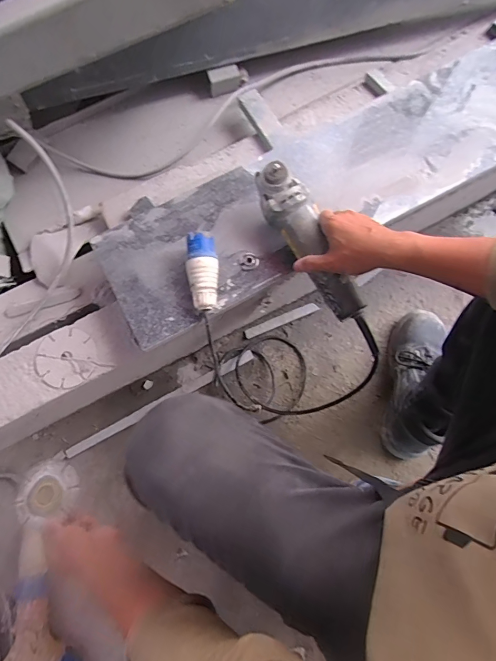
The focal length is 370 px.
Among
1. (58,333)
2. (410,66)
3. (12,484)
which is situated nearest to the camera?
(58,333)

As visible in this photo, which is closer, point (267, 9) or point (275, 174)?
point (275, 174)

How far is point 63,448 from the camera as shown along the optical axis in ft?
2.477

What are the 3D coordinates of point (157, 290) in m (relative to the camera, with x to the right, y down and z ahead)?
(-0.148, -0.066, 0.584)

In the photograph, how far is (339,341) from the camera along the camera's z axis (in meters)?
0.864

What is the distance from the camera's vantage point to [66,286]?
2.214ft

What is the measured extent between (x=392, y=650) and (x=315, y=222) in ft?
1.573

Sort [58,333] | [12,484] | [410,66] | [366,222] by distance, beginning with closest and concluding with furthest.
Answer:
1. [366,222]
2. [58,333]
3. [12,484]
4. [410,66]

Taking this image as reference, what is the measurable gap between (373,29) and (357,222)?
57.8 cm

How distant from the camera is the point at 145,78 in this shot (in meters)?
0.725

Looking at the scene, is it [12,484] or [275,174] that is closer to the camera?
[275,174]

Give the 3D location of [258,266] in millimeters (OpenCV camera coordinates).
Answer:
(14, -104, 602)

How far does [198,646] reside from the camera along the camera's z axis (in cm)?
34.3

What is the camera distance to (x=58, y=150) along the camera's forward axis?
70.5 cm

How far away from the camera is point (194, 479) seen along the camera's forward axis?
315mm

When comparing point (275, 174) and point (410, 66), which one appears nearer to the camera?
point (275, 174)

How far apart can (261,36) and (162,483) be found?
791mm

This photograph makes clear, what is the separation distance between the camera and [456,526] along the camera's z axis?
0.300 meters

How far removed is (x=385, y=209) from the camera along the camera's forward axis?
25.64 inches

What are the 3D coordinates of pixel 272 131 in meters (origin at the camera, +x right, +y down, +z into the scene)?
(0.042, -0.375, 0.701)

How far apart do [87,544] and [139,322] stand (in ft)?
1.018

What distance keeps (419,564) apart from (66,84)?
2.916 feet

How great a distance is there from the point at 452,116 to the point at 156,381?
2.476ft
